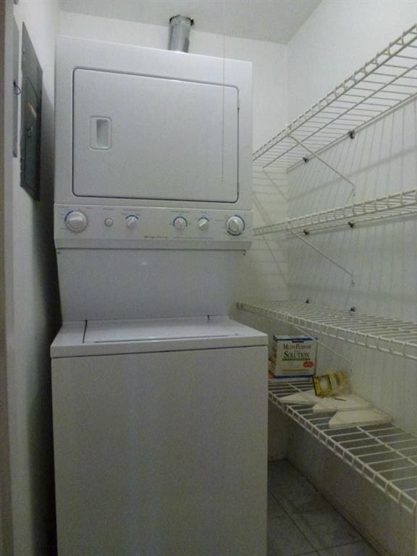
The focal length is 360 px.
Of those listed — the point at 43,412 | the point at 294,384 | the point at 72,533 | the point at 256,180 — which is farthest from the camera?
the point at 256,180

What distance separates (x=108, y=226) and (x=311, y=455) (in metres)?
1.55

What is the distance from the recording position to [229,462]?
1.13 metres

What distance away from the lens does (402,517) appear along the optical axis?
129 cm

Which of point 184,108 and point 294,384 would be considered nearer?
point 184,108

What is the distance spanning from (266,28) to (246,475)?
2231 millimetres

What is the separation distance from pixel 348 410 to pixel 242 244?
2.59 ft

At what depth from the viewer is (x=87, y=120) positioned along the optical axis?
1236 millimetres

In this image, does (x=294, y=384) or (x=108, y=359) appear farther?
(x=294, y=384)

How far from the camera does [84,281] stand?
1.31 meters

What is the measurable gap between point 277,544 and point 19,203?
1575 mm

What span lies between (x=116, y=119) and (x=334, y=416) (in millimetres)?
1376

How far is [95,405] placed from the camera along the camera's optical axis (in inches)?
40.4

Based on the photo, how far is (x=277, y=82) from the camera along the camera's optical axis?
2186 mm

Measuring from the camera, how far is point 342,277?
1697mm

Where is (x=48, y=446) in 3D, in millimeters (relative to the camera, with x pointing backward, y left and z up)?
(-1406, 625, -659)

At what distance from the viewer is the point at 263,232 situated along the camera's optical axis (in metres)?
1.99

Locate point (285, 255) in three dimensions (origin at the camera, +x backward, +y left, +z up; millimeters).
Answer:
(-2234, -480, 142)

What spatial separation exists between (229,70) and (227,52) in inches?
34.5

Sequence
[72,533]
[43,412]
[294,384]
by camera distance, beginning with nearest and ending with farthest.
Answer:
[72,533] → [43,412] → [294,384]

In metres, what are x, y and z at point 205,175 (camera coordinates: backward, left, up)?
(-1.36, 0.01, 0.39)

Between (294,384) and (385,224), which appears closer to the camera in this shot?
(385,224)

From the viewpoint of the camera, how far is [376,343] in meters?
1.05
